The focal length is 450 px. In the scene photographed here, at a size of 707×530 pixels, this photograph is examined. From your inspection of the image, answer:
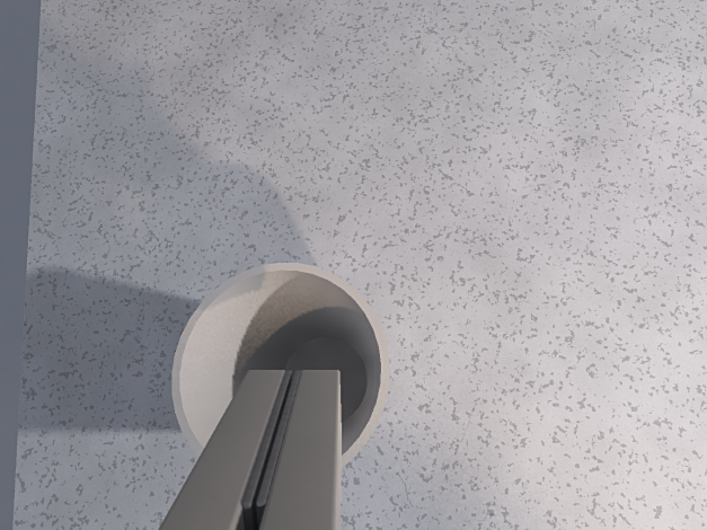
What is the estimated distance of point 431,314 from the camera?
0.259 m

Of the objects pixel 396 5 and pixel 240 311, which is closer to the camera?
pixel 240 311

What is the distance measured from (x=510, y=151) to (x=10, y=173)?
158.5cm

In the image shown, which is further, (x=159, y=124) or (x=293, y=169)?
(x=159, y=124)

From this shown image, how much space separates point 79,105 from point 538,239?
0.333m

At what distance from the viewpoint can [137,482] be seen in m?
0.249

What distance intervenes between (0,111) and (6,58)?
21.1 cm

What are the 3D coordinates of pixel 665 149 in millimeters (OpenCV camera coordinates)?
(192, -71, 274)

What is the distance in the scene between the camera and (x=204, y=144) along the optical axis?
30.8 cm

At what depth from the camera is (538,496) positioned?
228 mm

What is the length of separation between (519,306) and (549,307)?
0.017m

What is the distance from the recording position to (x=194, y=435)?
15.2cm

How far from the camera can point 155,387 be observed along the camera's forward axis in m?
0.263

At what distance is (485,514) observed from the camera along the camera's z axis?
0.228 m

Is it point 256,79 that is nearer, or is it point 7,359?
point 256,79

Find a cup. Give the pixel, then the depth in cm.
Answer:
(281,336), 23.0 cm

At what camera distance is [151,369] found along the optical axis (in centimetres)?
26.6

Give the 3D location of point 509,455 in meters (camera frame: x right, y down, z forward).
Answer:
(0.081, 0.099, 0.235)
